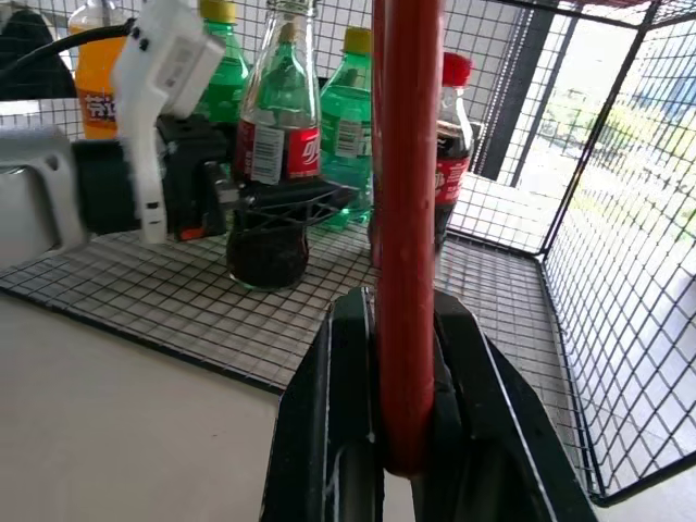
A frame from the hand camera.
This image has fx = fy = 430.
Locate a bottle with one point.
(270,163)
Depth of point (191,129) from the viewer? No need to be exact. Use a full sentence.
The camera is separated from point (191,129) by 212 mm.
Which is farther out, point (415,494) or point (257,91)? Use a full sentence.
Depth comparison of point (415,494) and point (257,91): the farther is point (257,91).
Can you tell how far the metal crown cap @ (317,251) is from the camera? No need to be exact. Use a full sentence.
I can't see the metal crown cap here.
